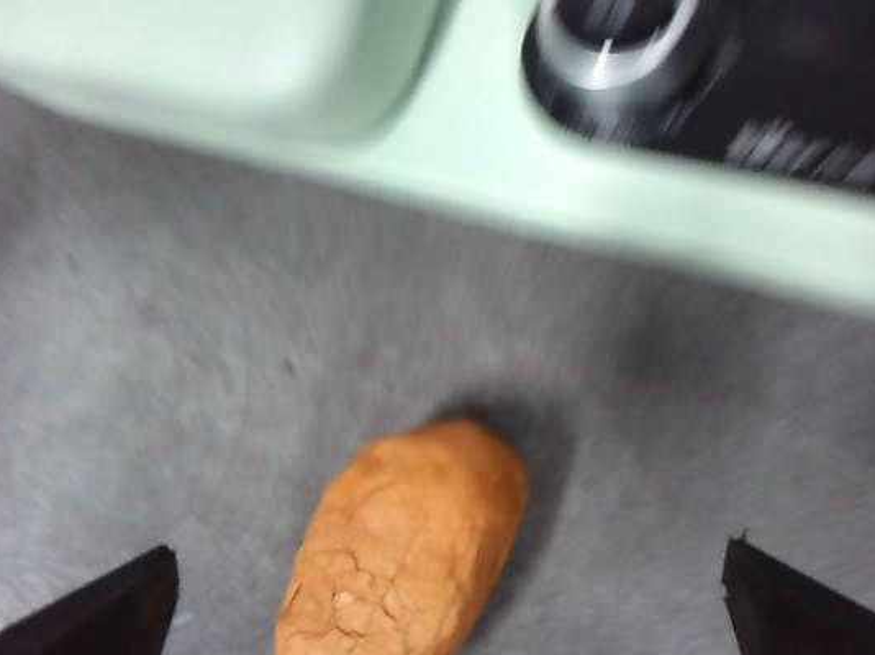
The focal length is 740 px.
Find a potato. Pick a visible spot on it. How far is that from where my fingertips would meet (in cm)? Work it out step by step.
Where the fingertips would meet: pixel (454, 567), depth: about 12.3 cm
Potato: pixel (412, 531), depth: about 19.0 cm
Ahead = object depth - fingertip depth = 19.0 - 12.3 = 6.7 cm
Right of the fingertips: about -1.0 cm
Down from the fingertips: about 0.7 cm
Total distance = sqrt(ahead^2 + right^2 + down^2) = sqrt(6.7^2 + (-1.0)^2 + 0.7^2) = 6.8 cm
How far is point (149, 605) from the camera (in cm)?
11.3
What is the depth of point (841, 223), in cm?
15.0
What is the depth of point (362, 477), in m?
0.197
